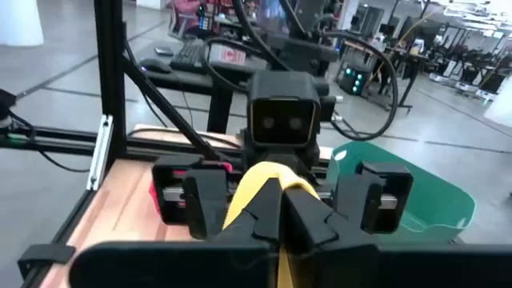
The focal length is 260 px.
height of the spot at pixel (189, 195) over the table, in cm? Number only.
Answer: 26.9
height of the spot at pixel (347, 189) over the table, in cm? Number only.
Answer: 30.2
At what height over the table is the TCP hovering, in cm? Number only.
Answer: 32.6
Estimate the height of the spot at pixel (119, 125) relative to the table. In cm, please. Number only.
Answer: 8.0
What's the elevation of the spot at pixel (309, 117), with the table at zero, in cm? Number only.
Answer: 32.7
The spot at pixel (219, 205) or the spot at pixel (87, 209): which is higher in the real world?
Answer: spot at pixel (219, 205)
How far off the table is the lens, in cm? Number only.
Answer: 39.4
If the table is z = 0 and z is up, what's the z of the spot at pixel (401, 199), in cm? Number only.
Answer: 29.5
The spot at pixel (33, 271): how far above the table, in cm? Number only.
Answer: 0.0
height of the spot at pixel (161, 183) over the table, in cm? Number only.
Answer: 26.0
